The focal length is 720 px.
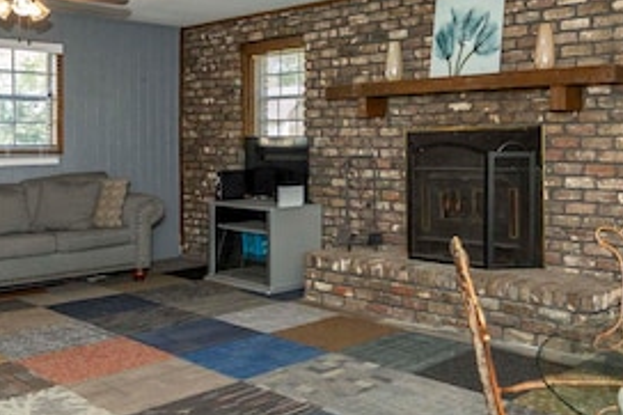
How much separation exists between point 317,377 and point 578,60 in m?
2.38

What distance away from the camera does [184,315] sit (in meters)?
5.32

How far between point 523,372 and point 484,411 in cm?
48

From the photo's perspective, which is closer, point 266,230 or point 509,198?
point 509,198

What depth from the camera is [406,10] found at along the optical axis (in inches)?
207

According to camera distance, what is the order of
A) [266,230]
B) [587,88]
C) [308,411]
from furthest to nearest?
[266,230] > [587,88] > [308,411]

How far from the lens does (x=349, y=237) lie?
585 centimetres

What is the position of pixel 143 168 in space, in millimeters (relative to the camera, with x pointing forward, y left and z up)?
(7679, 1631, 420)

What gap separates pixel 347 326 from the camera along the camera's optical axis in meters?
4.79

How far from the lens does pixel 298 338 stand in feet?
15.0

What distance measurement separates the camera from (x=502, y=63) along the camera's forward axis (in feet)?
15.0

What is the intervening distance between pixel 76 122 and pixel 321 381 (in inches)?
177

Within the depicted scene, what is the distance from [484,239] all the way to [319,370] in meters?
1.49

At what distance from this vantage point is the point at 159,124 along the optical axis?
7774 mm

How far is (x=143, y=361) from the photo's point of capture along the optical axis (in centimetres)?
430

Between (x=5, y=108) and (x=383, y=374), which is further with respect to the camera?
(x=5, y=108)

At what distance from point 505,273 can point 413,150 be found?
1.30m

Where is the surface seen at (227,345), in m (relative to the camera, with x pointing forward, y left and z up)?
(4.50, 0.46, -0.80)

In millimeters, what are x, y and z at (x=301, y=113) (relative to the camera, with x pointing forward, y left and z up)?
(6514, 68, 851)

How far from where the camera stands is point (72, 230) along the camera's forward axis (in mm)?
6641

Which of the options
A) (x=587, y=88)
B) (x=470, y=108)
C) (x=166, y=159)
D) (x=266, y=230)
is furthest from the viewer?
(x=166, y=159)

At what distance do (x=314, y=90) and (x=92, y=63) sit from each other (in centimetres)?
241

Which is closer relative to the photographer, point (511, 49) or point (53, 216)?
point (511, 49)
